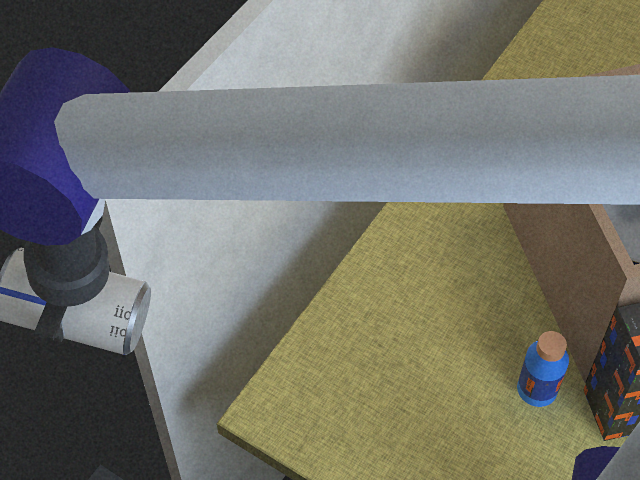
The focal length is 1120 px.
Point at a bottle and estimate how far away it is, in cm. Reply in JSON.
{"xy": [543, 369], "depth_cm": 120.1}
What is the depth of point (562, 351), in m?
1.185
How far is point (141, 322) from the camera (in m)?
0.988
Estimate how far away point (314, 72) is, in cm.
122.7
